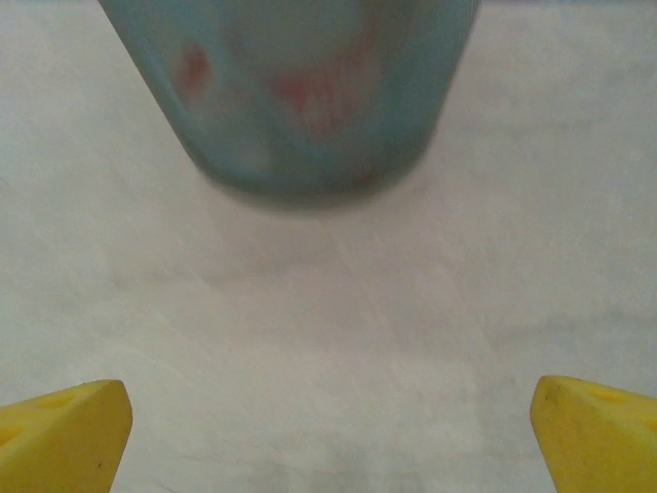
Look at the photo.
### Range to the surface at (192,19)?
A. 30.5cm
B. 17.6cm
B. 17.6cm

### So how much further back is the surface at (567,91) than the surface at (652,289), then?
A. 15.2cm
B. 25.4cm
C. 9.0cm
C. 9.0cm

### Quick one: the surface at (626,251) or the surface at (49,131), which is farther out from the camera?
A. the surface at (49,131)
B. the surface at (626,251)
A. the surface at (49,131)

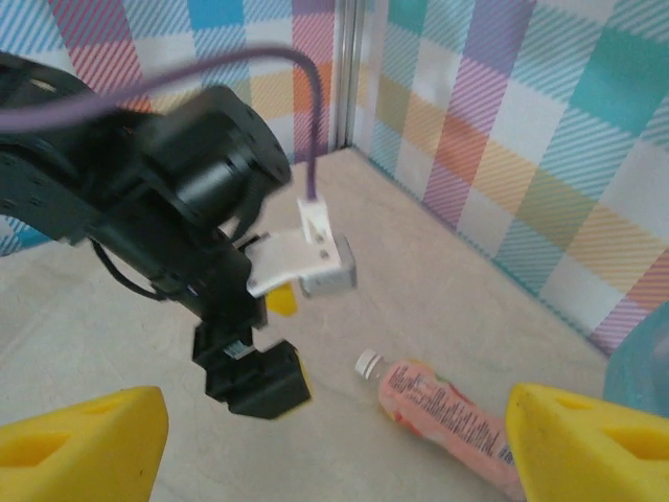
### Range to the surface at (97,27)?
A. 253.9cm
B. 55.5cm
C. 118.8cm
B. 55.5cm

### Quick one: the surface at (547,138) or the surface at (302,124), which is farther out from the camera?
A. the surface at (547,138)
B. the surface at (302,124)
B. the surface at (302,124)

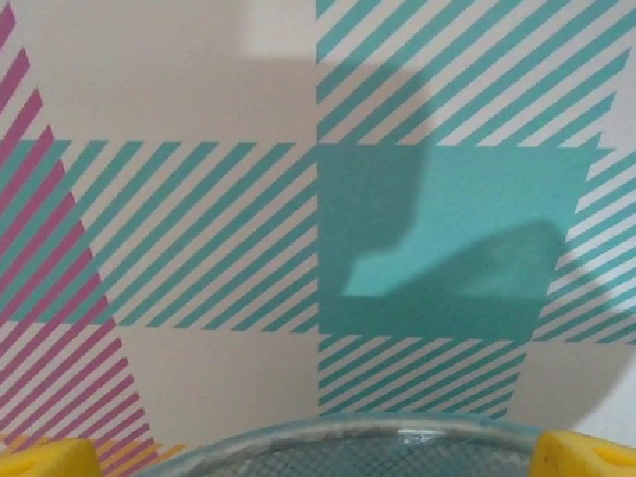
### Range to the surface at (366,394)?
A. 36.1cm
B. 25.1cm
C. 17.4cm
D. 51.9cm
B. 25.1cm

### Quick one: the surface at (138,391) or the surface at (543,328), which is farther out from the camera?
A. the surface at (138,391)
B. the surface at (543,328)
A. the surface at (138,391)

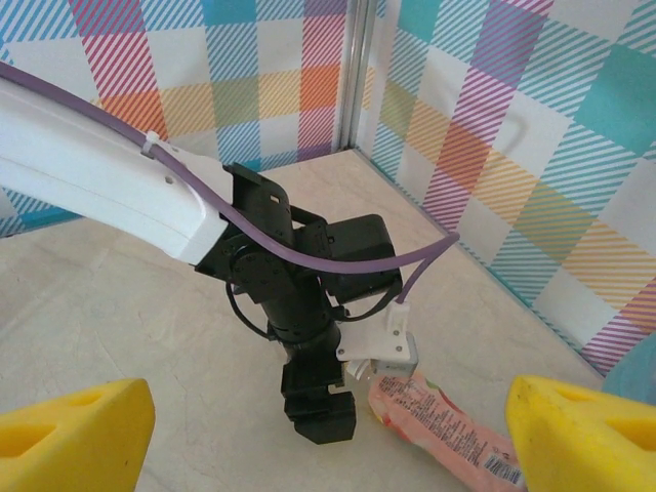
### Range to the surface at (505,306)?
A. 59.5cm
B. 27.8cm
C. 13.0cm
A. 59.5cm

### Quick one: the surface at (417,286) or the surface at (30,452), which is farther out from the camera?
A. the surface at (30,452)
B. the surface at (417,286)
B. the surface at (417,286)

